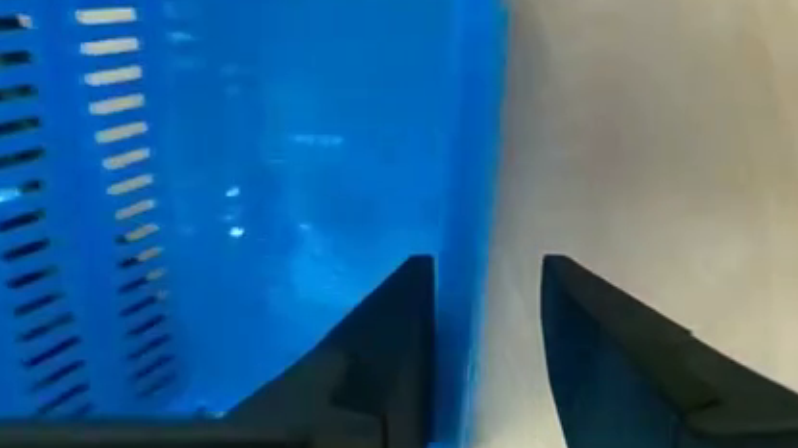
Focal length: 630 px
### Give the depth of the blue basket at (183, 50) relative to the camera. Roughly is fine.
roughly 15cm

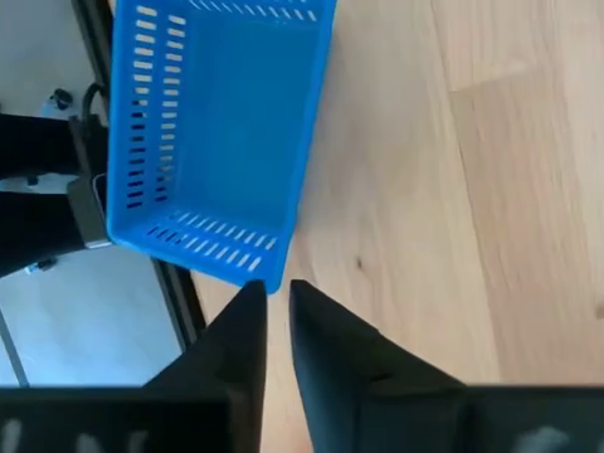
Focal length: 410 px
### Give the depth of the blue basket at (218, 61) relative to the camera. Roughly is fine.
roughly 26cm

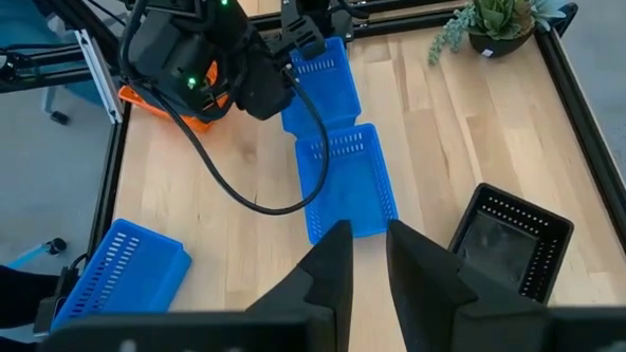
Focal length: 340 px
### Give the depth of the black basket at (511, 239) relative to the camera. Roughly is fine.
roughly 44cm

